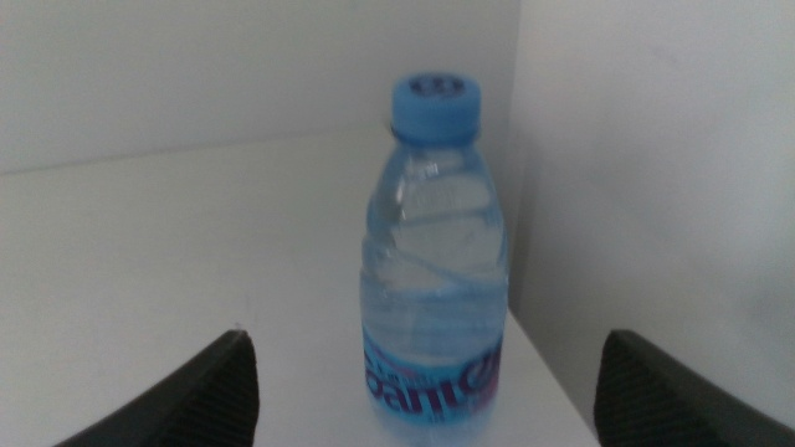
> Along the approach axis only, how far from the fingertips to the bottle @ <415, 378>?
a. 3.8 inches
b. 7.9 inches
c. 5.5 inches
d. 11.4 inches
a.
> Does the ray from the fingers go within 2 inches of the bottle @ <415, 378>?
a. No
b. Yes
a.
